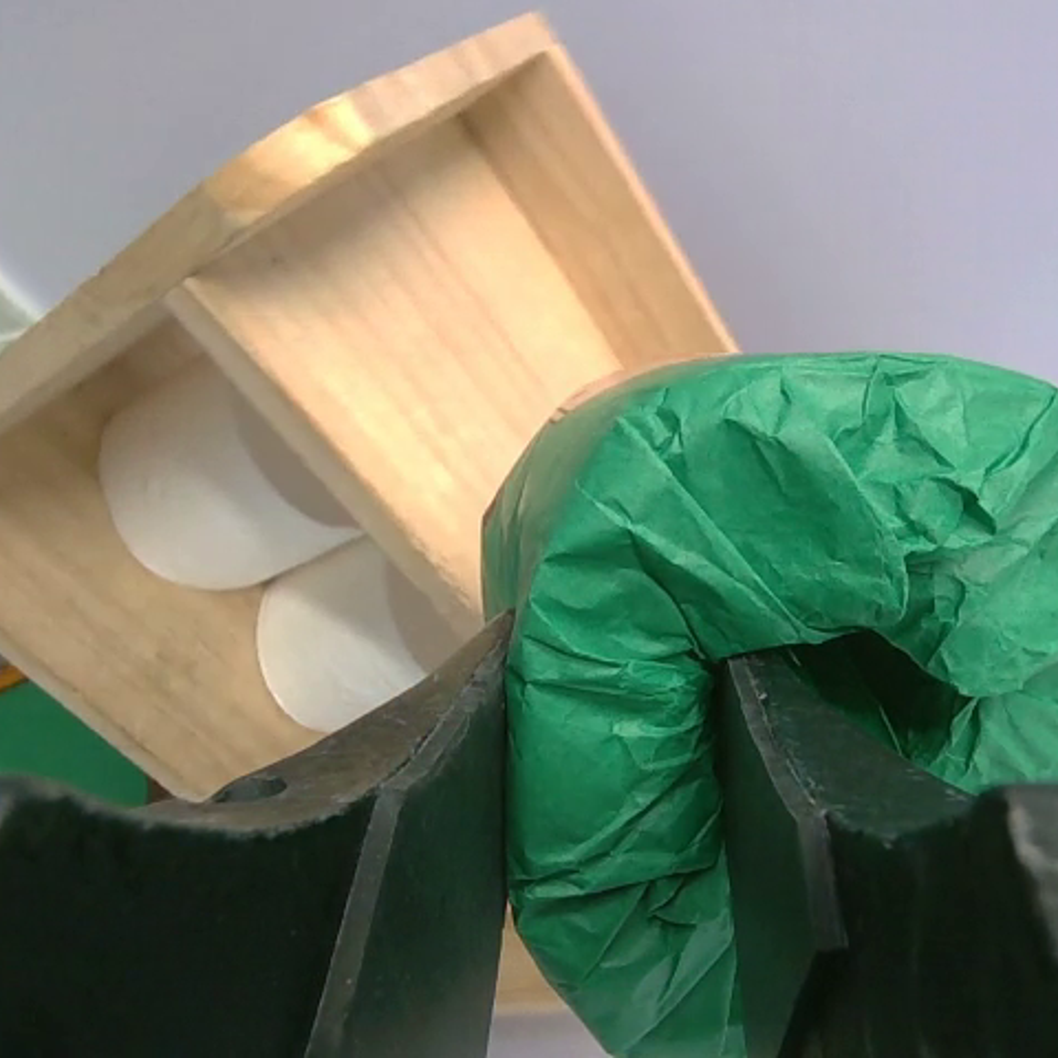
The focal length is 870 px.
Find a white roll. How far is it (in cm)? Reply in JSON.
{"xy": [212, 501], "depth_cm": 38.4}
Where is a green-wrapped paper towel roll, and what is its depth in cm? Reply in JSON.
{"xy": [737, 505], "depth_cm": 11.5}
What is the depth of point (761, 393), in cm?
11.5
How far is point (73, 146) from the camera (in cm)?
54.7
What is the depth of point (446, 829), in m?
0.089
